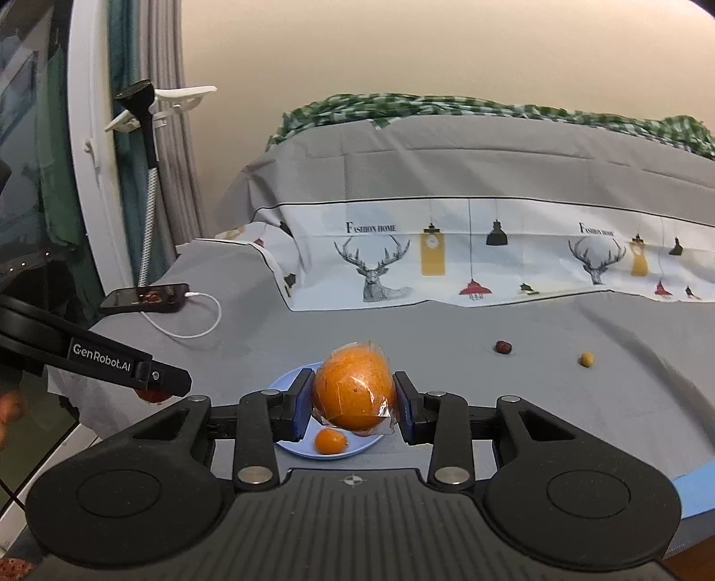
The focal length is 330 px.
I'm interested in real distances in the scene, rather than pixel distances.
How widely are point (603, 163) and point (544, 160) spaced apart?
0.181 meters

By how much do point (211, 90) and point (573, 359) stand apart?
1.048 meters

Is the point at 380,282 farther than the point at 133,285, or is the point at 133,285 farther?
the point at 133,285

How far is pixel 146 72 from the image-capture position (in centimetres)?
74.3

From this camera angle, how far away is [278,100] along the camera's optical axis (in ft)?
3.041

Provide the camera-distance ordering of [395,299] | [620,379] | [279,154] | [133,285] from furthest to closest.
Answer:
1. [133,285]
2. [279,154]
3. [395,299]
4. [620,379]

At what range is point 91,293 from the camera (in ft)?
4.173

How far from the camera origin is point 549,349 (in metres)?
0.552

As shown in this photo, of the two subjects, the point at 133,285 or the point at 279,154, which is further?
the point at 133,285

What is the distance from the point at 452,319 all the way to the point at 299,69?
34.80 inches

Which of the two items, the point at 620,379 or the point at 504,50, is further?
the point at 504,50

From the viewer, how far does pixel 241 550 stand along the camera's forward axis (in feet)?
0.122

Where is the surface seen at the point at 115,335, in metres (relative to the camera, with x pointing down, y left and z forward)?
(0.052, 0.350, 0.395)

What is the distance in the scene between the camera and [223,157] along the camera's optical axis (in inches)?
41.58

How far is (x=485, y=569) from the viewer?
1.32 inches

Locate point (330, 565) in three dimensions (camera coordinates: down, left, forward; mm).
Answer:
(38, 3, 36)

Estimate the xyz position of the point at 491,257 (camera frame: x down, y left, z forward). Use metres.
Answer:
(-0.107, -0.342, 0.788)

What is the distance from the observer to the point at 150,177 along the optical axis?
76.4cm

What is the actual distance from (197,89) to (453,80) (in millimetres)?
725

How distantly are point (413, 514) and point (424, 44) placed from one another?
110.0 cm

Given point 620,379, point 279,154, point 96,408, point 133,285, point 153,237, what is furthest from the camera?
point 133,285

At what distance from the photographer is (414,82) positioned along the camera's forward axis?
0.831 metres

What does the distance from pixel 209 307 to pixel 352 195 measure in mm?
482
